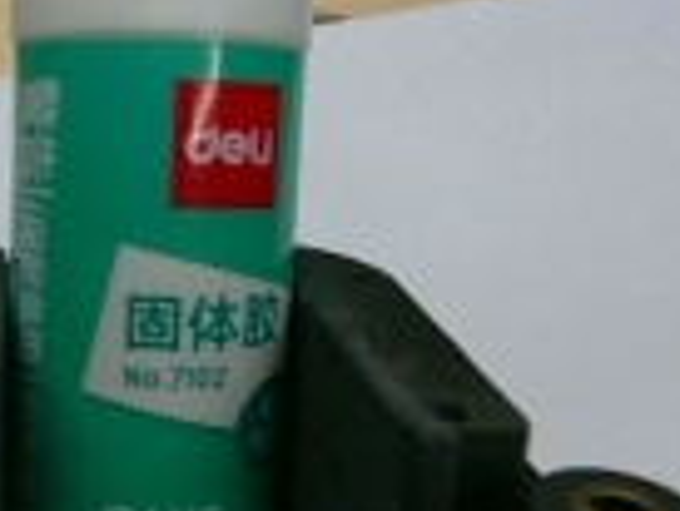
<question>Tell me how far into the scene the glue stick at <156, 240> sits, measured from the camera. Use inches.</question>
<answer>Roughly 2.8 in from the viewpoint.</answer>
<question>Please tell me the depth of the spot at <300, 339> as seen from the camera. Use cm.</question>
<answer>8.4 cm from the camera.</answer>
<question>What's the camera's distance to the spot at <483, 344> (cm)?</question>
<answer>Around 24.0 cm.</answer>
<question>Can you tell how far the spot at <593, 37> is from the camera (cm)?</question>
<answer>About 35.0 cm from the camera.</answer>
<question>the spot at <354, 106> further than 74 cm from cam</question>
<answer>Nope.</answer>
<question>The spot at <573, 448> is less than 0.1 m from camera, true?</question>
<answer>Nope.</answer>
